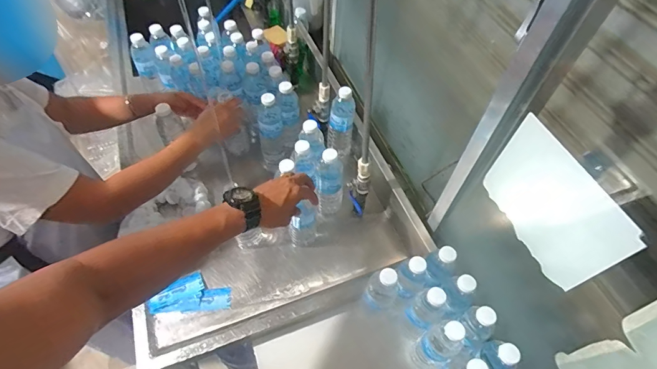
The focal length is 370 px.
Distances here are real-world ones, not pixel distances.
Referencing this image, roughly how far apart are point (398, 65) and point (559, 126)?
0.370 m

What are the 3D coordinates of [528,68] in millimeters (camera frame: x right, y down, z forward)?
(251, -145, 465)

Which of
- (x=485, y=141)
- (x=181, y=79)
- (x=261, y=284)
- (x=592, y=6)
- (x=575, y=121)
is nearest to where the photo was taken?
(x=592, y=6)

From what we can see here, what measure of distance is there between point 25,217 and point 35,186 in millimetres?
51

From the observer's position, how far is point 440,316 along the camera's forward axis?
693 mm

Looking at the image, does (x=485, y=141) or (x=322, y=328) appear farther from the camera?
(x=322, y=328)

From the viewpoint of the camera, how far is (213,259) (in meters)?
0.832

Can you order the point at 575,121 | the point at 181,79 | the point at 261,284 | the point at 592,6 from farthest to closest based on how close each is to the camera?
1. the point at 181,79
2. the point at 261,284
3. the point at 575,121
4. the point at 592,6

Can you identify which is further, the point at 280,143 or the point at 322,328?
the point at 280,143

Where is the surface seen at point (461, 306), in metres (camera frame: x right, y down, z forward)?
(0.248, 0.227, 0.688)

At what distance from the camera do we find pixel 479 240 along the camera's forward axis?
705mm

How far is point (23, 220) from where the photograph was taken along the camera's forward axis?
587 millimetres

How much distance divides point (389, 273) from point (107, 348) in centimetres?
98.4

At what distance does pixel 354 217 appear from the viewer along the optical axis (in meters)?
0.908

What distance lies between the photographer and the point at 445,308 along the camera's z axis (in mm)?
700

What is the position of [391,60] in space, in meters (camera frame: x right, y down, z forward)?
(0.151, -0.298, 0.891)

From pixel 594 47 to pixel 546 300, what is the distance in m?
0.442

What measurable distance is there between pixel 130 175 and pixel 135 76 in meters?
0.598

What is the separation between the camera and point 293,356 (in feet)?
2.537

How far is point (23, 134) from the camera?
2.264 ft

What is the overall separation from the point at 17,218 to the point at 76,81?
96.2cm

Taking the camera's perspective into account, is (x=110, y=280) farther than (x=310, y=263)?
No

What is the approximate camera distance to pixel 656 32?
55.7cm
